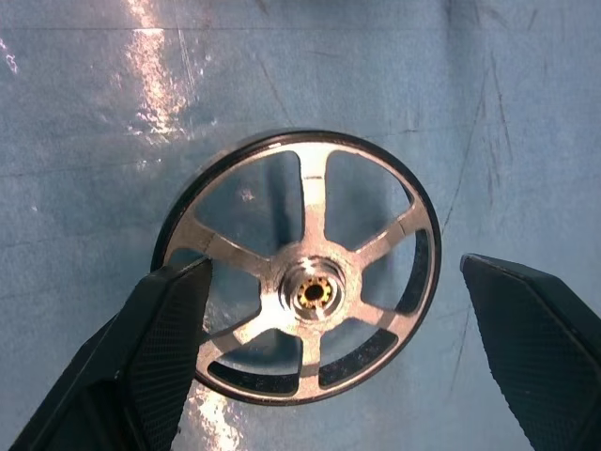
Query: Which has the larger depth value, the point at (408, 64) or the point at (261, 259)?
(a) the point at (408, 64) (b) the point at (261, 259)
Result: (a) the point at (408, 64)
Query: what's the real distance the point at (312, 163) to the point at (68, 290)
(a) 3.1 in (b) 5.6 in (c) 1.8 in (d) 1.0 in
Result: (a) 3.1 in
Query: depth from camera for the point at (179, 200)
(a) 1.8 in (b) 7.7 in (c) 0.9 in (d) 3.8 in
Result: (d) 3.8 in
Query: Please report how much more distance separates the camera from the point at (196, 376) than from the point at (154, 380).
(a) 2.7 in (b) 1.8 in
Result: (b) 1.8 in
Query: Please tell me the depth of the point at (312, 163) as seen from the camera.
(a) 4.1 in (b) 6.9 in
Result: (a) 4.1 in
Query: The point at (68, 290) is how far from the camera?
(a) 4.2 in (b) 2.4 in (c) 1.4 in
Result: (a) 4.2 in
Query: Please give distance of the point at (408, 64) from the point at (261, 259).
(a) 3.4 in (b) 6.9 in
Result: (a) 3.4 in
